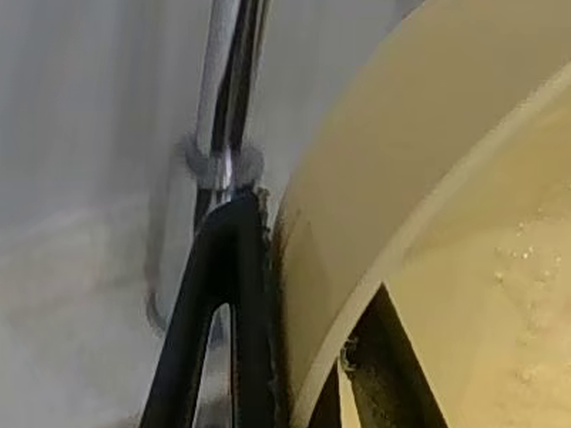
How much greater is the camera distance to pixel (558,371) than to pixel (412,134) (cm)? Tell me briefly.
It's 7.4 centimetres farther away.
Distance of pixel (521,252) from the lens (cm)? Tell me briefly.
Maybe 17.1 centimetres.
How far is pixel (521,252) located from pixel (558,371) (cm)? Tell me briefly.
roughly 2.5 centimetres
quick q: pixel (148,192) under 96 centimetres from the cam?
Yes.
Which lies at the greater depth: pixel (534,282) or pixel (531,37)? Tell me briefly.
The farther one is pixel (534,282).
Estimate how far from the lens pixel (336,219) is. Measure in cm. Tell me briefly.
It's roughly 10.8 centimetres from the lens.
